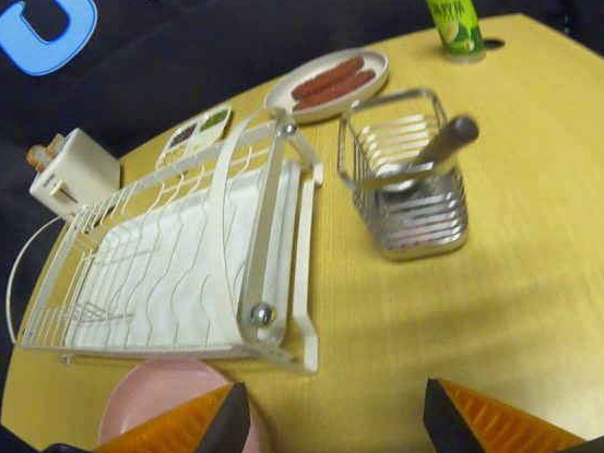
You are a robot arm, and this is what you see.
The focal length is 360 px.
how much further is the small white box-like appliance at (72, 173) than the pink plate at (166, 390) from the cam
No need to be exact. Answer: 27 cm
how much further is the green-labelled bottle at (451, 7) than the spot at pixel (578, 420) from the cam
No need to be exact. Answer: 21 cm
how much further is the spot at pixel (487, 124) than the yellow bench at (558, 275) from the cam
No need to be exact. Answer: 13 cm
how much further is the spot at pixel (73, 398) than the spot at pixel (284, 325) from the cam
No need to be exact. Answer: 9 cm
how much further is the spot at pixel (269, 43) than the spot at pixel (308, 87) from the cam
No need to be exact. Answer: 12 cm
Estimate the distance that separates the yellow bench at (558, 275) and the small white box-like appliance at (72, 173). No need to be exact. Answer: 71 cm
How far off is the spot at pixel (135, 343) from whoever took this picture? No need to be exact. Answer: 36 cm
